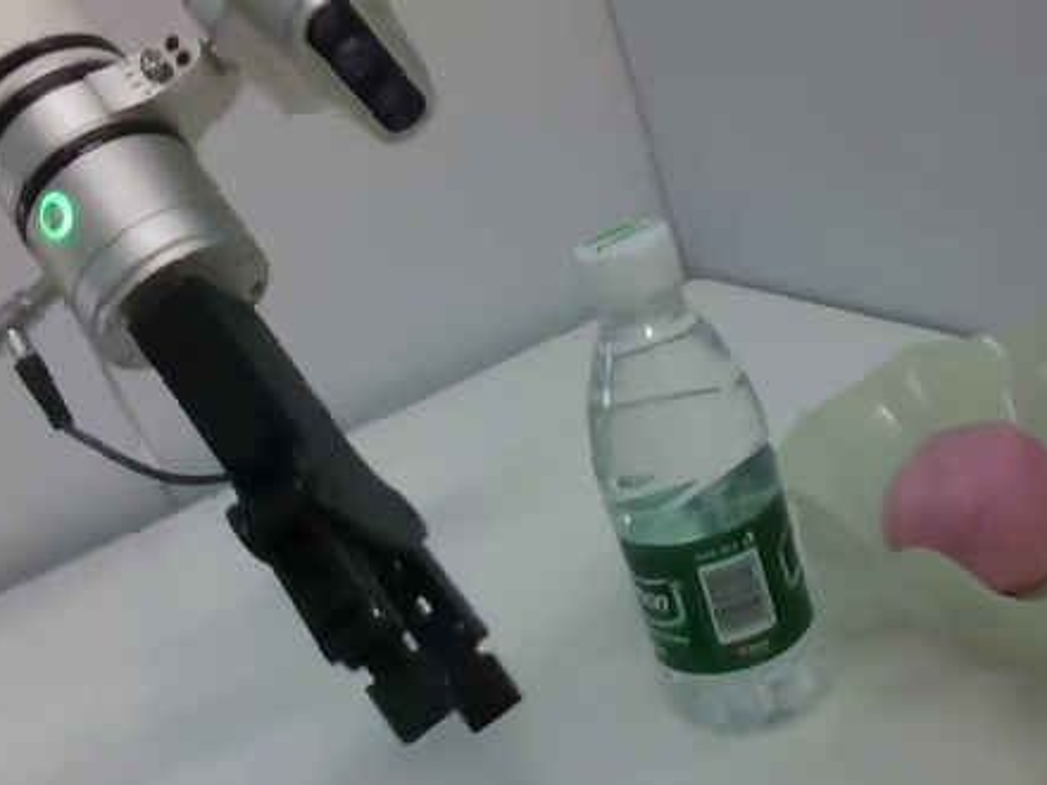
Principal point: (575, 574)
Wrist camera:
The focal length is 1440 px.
Input: Give me the signed offset of the bottle from the camera along each of the axes x forward, y left, z up, in millimetres.
Output: (460, -35, 37)
